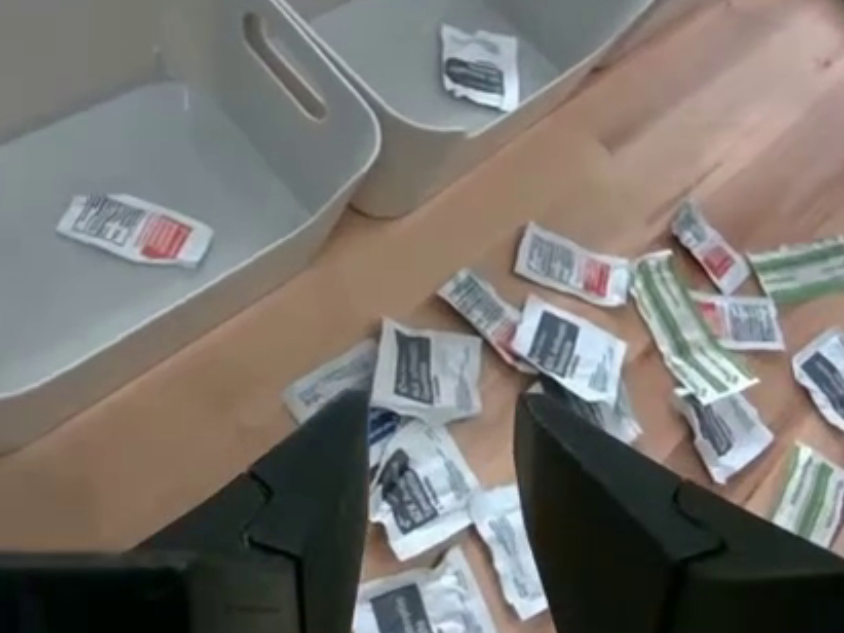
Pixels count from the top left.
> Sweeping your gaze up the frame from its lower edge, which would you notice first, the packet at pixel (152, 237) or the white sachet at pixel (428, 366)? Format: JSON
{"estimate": "the white sachet"}
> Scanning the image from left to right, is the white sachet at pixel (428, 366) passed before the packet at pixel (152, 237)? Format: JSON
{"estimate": "no"}
